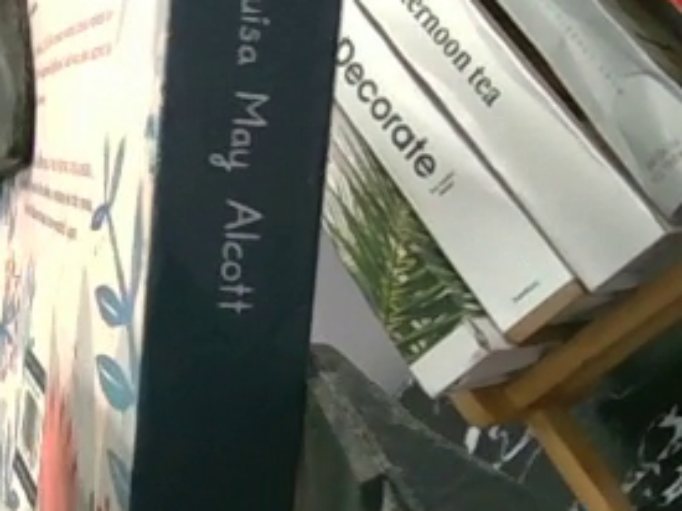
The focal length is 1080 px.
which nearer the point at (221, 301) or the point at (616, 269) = point at (221, 301)
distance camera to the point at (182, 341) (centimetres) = 12.8
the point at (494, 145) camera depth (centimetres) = 51.7
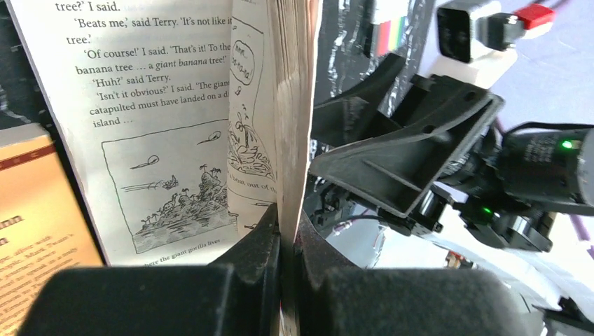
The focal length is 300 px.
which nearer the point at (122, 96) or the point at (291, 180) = point at (291, 180)
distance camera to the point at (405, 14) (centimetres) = 42.7
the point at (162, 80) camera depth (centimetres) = 17.4
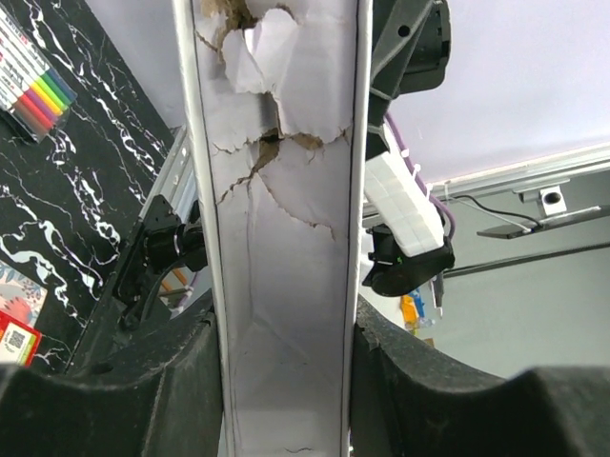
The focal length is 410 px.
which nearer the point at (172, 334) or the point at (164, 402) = point at (164, 402)
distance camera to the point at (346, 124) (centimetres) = 8.7
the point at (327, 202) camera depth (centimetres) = 9.5
